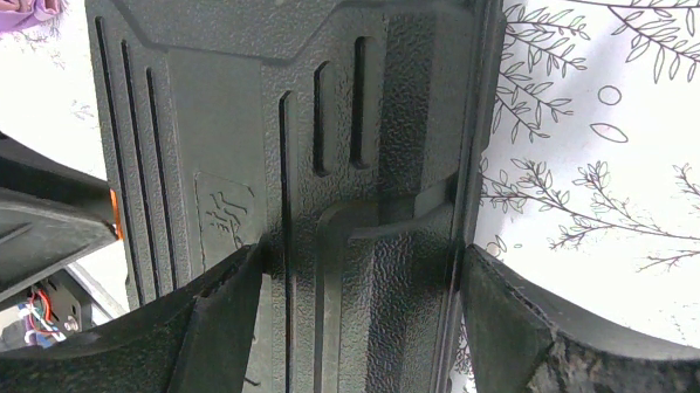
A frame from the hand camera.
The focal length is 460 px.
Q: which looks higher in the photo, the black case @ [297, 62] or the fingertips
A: In the photo, the black case @ [297, 62] appears higher than the fingertips.
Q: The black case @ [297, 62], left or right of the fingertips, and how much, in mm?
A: My estimate is 16 mm left.
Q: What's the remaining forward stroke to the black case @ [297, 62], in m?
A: Around 0.016 m to go.
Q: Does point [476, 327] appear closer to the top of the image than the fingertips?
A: No.
